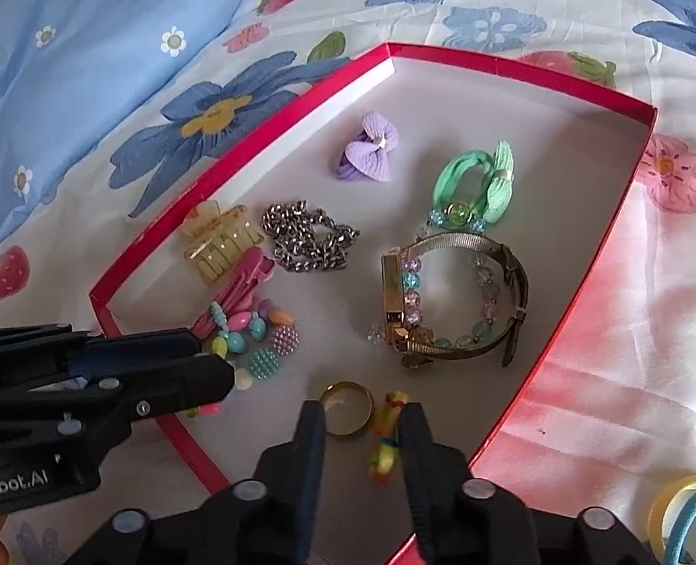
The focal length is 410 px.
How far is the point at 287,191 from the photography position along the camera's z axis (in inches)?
9.59

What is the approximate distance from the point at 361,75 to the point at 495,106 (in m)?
0.106

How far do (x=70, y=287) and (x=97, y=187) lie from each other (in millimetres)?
152

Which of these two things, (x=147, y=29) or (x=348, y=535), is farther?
(x=147, y=29)

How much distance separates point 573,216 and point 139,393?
0.196 m

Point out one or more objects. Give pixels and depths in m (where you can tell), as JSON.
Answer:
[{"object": "pastel bead bracelet", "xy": [270, 352]}, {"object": "red-rimmed box", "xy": [521, 318], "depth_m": 0.142}, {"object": "gold ring", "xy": [346, 408]}]

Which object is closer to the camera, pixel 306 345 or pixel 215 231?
pixel 306 345

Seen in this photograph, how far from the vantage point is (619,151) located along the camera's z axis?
186mm

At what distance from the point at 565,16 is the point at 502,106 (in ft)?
0.770

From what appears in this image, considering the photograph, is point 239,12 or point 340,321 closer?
point 340,321

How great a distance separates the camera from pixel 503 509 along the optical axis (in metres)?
0.065

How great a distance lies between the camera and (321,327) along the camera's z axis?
0.179 meters

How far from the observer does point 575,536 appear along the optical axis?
58 mm

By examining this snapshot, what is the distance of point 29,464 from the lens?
6.4cm

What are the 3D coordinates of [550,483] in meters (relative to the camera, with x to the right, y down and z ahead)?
(0.067, 0.066, 0.110)

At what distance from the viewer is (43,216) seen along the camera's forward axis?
0.412 metres

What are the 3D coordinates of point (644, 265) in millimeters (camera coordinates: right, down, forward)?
(139, -10, 154)

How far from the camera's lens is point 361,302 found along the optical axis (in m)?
0.180
